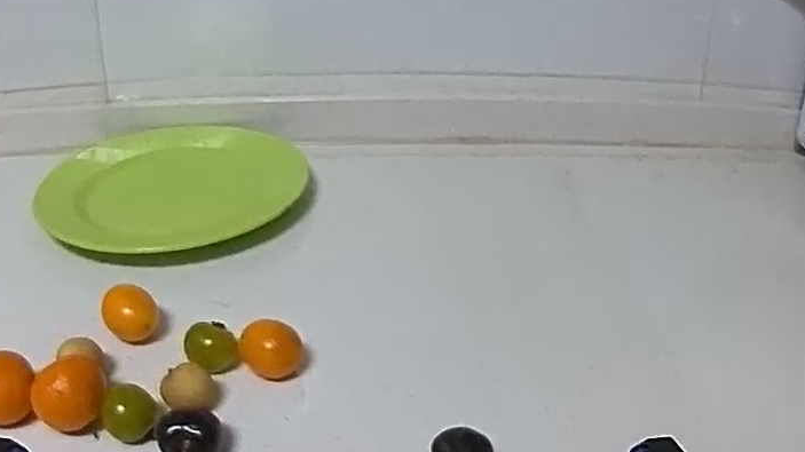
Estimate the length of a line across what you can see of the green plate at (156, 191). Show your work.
Real span ~ 21.7 cm
Edge pixels: (32, 207), (308, 172)
Span in pixels = sqrt((308 - 32)**2 + (207 - 172)**2) = 278 px
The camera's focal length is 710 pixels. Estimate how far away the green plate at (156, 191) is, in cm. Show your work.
Depth = focal length * real span / span in pixels = 710 * 21.7 / 278 = 55.4 cm
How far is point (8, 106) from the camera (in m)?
0.64
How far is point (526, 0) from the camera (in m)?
0.59
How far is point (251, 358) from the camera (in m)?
0.36
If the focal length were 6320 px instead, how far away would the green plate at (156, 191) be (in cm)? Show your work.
Depth = focal length * real span / span in pixels = 6320 * 21.7 / 278 = 493.3 cm
